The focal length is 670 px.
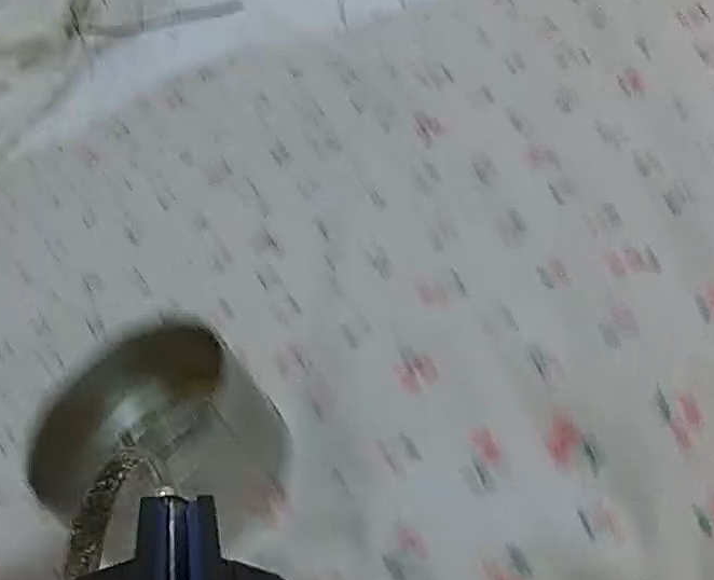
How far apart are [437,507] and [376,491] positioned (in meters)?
0.024

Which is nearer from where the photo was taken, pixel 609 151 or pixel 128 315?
pixel 609 151

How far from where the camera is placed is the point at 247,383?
248 millimetres

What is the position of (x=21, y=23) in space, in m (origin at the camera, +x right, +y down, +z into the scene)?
(-0.413, -0.364, 0.739)

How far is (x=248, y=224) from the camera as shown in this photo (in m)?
0.377

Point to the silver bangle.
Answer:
[105, 498]

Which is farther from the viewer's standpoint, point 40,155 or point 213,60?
point 40,155

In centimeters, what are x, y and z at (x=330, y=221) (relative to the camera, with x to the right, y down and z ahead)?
(-1.3, -3.5, 34.4)

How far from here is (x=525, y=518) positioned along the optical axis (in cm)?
18.6

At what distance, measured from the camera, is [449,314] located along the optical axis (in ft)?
0.847

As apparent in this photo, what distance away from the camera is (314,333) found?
29.3cm

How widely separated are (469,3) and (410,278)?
230mm

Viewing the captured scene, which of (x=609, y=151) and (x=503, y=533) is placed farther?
(x=609, y=151)

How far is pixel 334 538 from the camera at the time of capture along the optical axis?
0.692 feet

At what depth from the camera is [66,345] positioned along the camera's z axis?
0.363 m

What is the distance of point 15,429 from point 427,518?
0.816ft

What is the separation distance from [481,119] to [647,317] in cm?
15.7

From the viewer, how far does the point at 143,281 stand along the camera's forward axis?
0.380m
